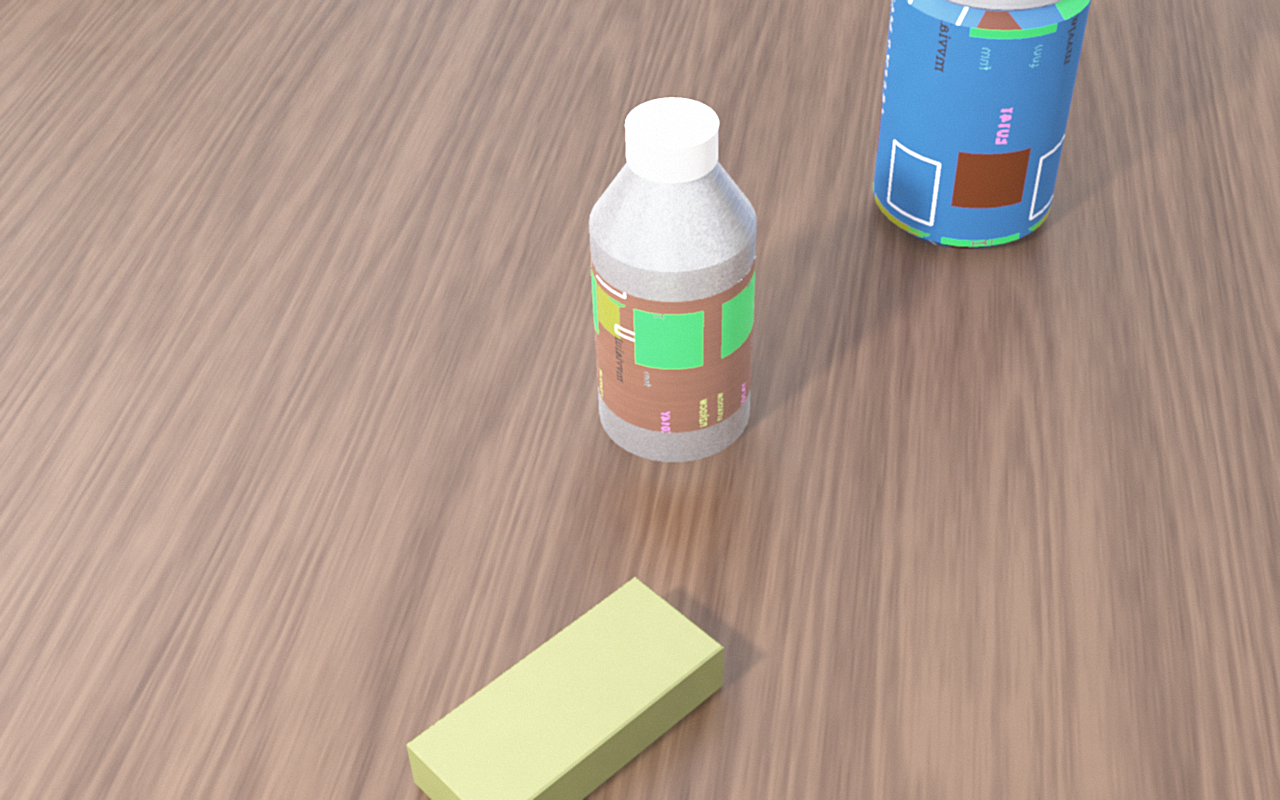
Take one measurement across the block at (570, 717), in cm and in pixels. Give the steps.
Physical size: about 4.4 cm
Endpoints: (527, 657), (612, 774)
Size in the image = sqrt((612 - 527)^2 + (774 - 657)^2) = 145 px
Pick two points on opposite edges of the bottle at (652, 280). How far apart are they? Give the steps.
Physical size: about 5.5 cm
Endpoints: (592, 280), (754, 280)
Size in the image = 754 - 592 = 162 px
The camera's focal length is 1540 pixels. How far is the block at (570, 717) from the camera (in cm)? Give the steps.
Depth = focal length * physical size / size in the image = 1540 * 4.4 / 145 = 46.7 cm
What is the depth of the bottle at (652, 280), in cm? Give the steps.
Depth = focal length * physical size / size in the image = 1540 * 5.5 / 162 = 52.3 cm
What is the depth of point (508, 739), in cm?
45.1
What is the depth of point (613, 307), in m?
0.525
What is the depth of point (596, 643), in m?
0.477
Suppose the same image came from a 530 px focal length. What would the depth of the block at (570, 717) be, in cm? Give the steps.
Depth = focal length * physical size / size in the image = 530 * 4.4 / 145 = 16.1 cm
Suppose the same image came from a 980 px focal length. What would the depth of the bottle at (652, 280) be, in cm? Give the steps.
Depth = focal length * physical size / size in the image = 980 * 5.5 / 162 = 33.3 cm
